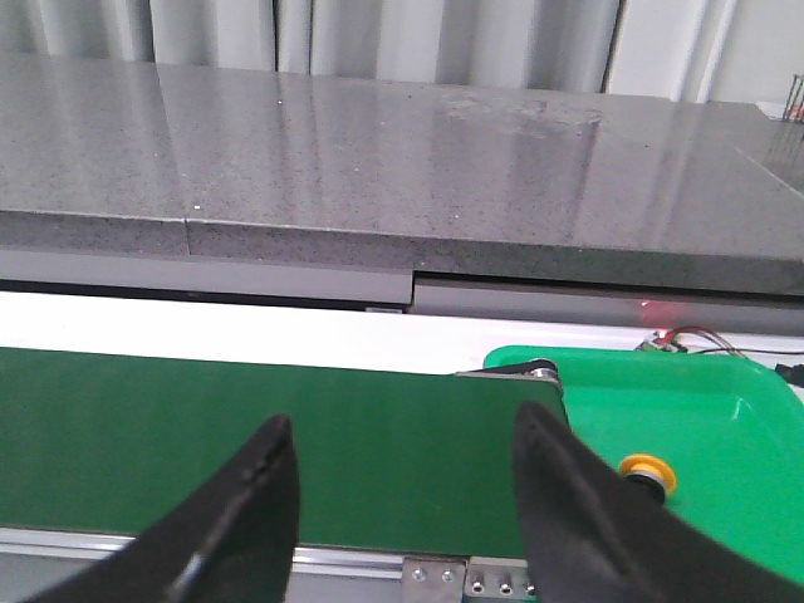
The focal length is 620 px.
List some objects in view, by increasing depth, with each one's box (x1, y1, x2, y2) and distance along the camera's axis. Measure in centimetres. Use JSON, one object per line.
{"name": "green tray", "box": [0, 348, 563, 557], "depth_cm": 38.6}
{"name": "orange and black knob", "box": [619, 454, 677, 504], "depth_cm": 43.2}
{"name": "green tray", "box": [485, 345, 804, 583], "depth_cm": 52.4}
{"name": "black plastic part", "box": [775, 364, 804, 387], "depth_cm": 58.2}

